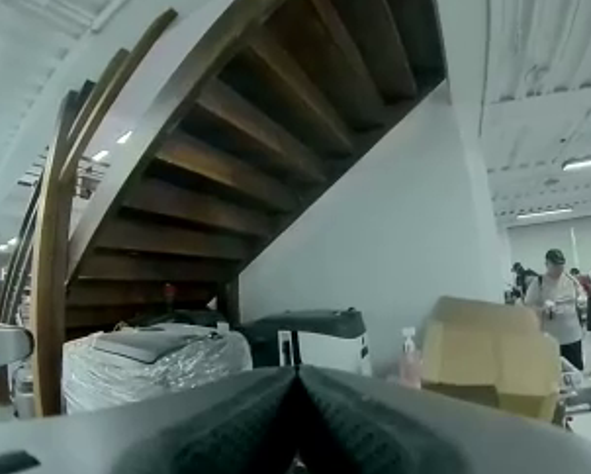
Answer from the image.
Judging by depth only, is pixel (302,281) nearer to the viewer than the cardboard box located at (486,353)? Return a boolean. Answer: False
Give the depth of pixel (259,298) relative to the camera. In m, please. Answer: Approx. 2.222 m.
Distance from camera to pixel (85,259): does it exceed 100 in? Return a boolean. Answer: False
